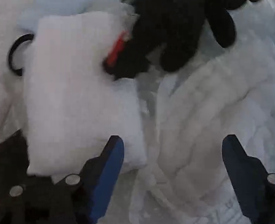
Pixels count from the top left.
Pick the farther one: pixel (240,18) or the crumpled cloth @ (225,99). It's pixel (240,18).
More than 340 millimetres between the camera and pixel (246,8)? No.
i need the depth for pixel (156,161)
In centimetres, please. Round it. That's 14 centimetres.
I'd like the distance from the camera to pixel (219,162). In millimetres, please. Roughly 125 millimetres from the viewpoint.
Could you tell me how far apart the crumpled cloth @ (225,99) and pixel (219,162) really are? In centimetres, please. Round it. Somewhere around 4 centimetres.
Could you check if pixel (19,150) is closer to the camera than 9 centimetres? No.
